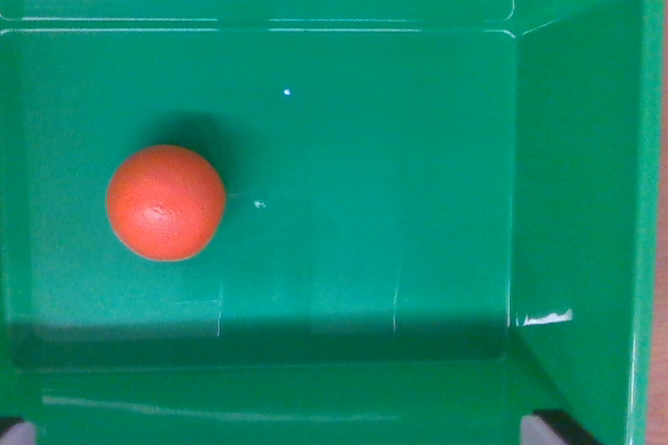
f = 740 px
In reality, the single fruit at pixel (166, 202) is seven centimetres wide.
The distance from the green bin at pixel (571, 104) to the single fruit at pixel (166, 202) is twenty-four centimetres.
